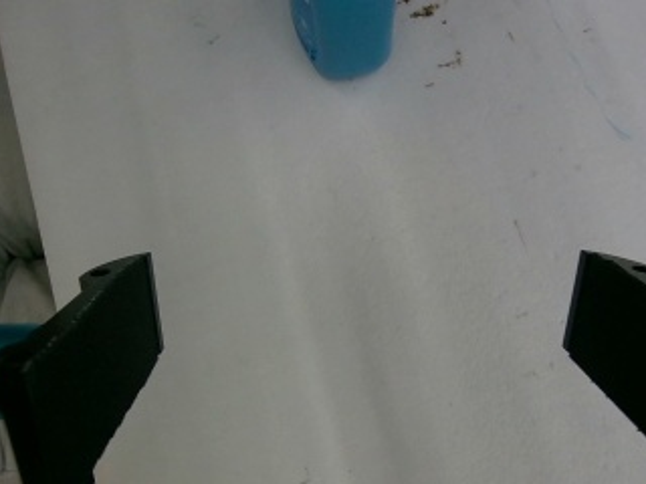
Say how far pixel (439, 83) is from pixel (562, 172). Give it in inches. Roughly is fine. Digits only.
3
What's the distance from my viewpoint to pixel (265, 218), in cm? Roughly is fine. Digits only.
23
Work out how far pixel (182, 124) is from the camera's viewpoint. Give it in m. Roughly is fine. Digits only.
0.24
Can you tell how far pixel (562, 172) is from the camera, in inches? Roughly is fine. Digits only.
9
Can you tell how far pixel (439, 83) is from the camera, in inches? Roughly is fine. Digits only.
9
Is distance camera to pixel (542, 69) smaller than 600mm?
yes
